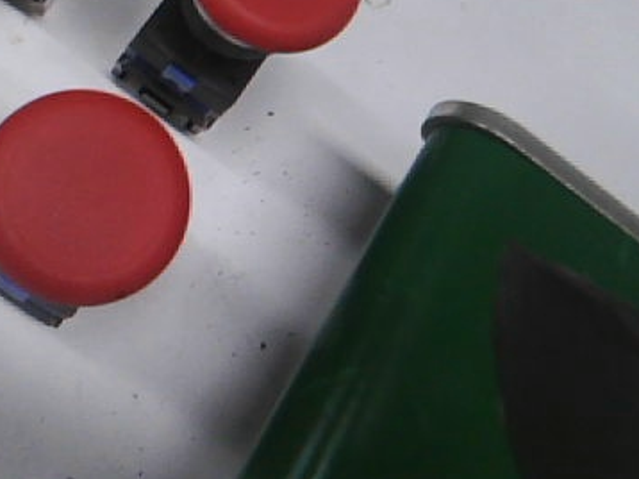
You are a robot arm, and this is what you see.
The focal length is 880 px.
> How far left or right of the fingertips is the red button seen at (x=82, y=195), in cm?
2.0 centimetres to the left.
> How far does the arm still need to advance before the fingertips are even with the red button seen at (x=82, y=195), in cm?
Looks like 4.2 centimetres.
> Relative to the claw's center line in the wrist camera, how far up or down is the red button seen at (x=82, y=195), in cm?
Estimate: 0.6 centimetres up.
